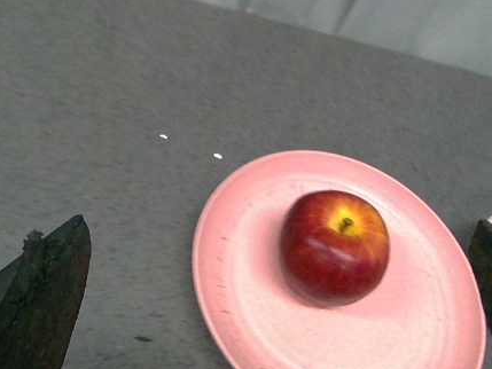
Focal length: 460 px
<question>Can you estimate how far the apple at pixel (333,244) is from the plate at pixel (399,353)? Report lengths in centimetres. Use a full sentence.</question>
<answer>As the crow flies, the plate at pixel (399,353) to the apple at pixel (333,244) is 11.0 centimetres.</answer>
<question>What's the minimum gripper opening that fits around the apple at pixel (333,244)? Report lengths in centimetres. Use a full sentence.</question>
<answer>The width of the apple at pixel (333,244) is 7.2 centimetres.</answer>
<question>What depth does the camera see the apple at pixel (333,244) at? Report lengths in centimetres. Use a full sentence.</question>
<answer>The estimated depth of the apple at pixel (333,244) from the camera is 29.8 centimetres.</answer>
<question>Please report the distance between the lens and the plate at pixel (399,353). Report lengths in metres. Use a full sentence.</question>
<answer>Measured from the camera, the plate at pixel (399,353) is 0.333 metres away.</answer>
